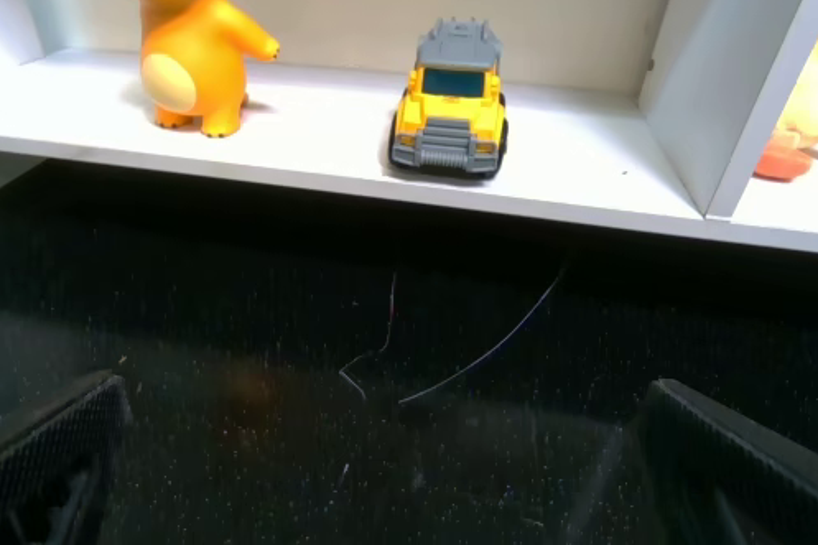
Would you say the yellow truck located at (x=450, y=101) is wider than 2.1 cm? yes
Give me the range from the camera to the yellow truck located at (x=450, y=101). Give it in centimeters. around 26.9 cm
